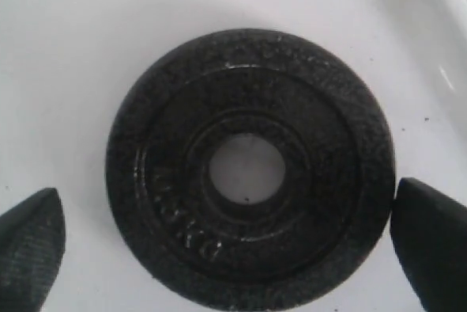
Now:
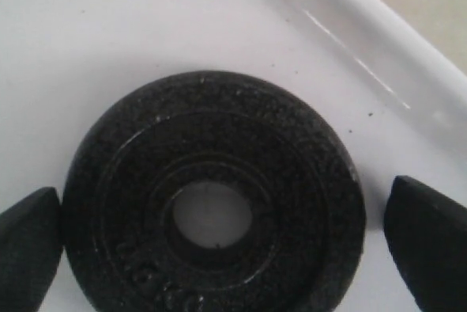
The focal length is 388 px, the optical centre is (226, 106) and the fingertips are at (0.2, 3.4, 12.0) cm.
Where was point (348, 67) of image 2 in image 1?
[421, 70]
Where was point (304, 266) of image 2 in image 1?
[324, 236]
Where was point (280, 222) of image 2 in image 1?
[312, 191]
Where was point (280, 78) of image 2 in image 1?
[353, 61]
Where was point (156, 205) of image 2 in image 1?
[203, 146]
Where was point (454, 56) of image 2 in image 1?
out of view
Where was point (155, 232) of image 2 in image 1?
[194, 172]
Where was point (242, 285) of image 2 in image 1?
[262, 240]
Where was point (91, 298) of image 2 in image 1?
[119, 219]
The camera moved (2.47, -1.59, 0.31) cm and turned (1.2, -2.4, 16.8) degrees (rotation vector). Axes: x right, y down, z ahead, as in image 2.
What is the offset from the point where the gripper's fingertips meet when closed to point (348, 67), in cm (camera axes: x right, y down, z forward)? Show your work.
Match in image 1: (421, 70)
Lens distortion: small
Corrected for the turn = (421, 70) rotated by (-1.2, 2.4, -16.8) degrees = (423, 19)
Parallax in x = 423 - 348 = 75 px
Pixels from centre = 423 - 226 = 197 px
Depth = (focal length × move right - pixels from centre × move ahead) / parallax = (388 × 2.47 - 197 × 0.31) / 75 = (958.36 - 61.07) / 75 = 897.29 / 75 = 12.0 cm
Right of the camera = (x - centre x) × depth / focal length = (348 - 226) × 12.0 / 388 = 3.8 cm
Down from the camera = (y - centre y) × depth / focal length = (67 - 106) × 12.0 / 388 = -1.2 cm
Offset = (right, down, depth) - fingertips = (3.8, -1.2, 12.0) - (0.2, 3.4, 12.0) = (3.6, -4.6, 0.0) cm
Between the fingers? no
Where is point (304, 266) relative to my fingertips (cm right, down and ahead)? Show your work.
Match in image 1: (324, 236)
Lens distortion: small
Corrected for the turn = (324, 236) rotated by (-1.2, 2.4, -16.8) degrees = (377, 210)
Parallax in x = 377 - 304 = 73 px
Pixels from centre = 377 - 226 = 151 px
Depth = (focal length × move right - pixels from centre × move ahead) / parallax = (388 × 2.47 - 151 × 0.31) / 73 = (958.36 - 46.81) / 73 = 911.55 / 73 = 12.5 cm
Right of the camera = (x - centre x) × depth / focal length = (304 - 226) × 12.5 / 388 = 2.5 cm
Down from the camera = (y - centre y) × depth / focal length = (266 - 106) × 12.5 / 388 = 5.2 cm
Offset = (right, down, depth) - fingertips = (2.5, 5.2, 12.5) - (0.2, 3.4, 12.0) = (2.3, 1.8, 0.5) cm
Between the fingers? maybe
